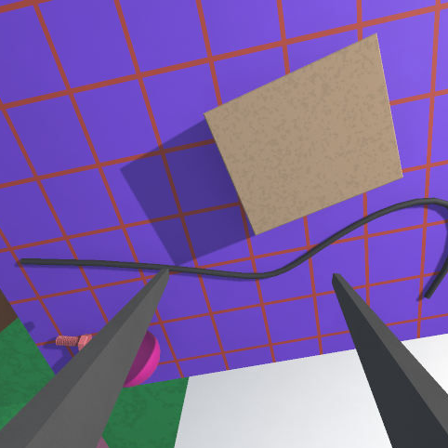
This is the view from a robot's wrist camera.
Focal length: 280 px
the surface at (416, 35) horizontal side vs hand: right
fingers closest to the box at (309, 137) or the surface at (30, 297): the box
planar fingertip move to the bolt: left 18 cm; down 12 cm
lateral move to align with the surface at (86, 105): left 13 cm
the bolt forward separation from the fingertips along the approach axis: 7 cm
